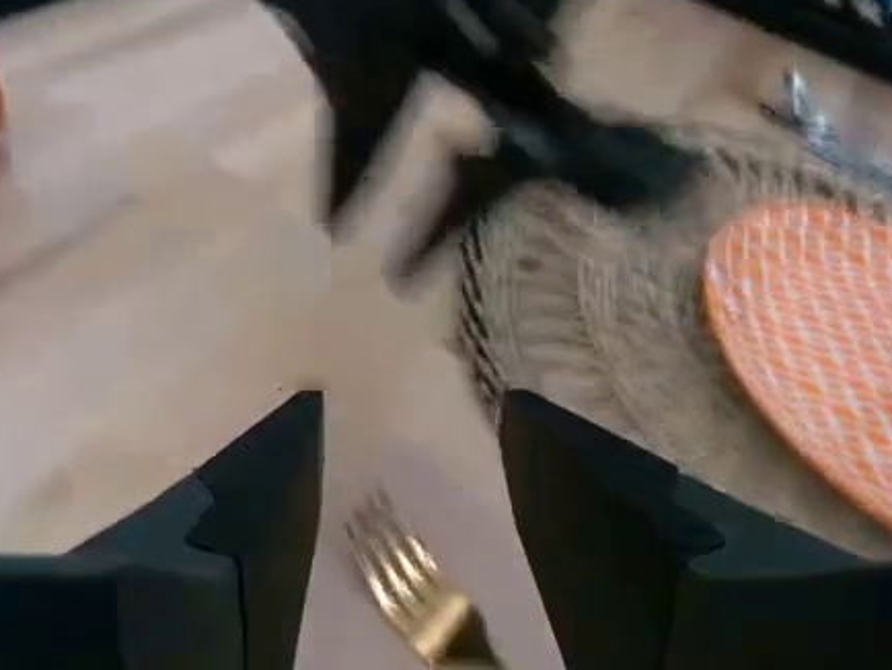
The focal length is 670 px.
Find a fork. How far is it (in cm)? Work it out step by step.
Pixel: (432, 611)
Opposite edges: (388, 620), (443, 576)
Size in pixels = √((443 − 388)² + (620 − 576)²) = 70 px
True size ≈ 2.5 cm
Depth = focal length × true size ÷ size in pixels = 670 × 2.5 ÷ 70 = 23.9 cm
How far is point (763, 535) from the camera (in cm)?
6.1
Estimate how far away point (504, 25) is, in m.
0.184
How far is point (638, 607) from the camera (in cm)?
6.6
